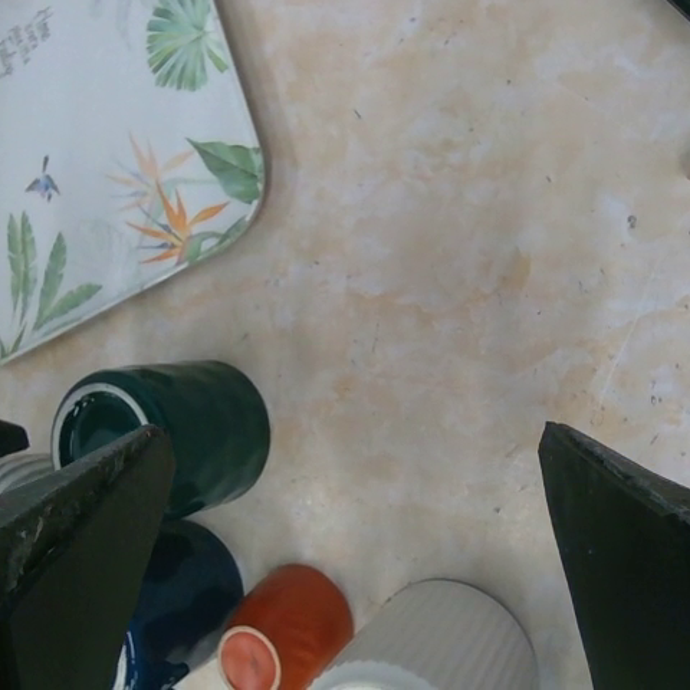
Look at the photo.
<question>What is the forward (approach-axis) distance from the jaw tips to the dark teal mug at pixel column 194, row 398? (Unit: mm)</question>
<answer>108 millimetres more.</answer>
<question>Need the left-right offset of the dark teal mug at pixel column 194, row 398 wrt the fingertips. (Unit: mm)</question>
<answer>That's 87 millimetres left.</answer>
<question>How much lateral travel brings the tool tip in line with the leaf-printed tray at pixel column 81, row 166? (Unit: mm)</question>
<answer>Around 192 millimetres left.</answer>
